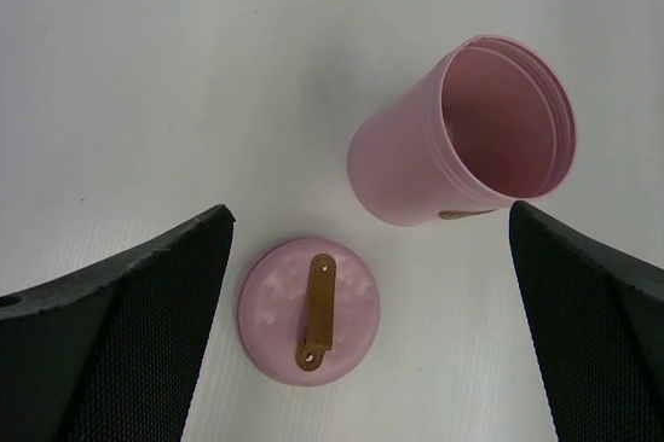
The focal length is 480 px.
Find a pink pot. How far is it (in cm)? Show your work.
Position in the image: (478, 139)
Opposite edges: (382, 219), (556, 76)
Apparent span = √((556 - 382)² + (219 - 76)²) = 225 px
True span ≈ 17.5 cm
Distance from the camera = focal length × true span / apparent span = 480 × 17.5 / 225 = 37.3 cm
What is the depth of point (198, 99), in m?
0.373
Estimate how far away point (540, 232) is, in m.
0.121
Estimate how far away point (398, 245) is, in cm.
40.7
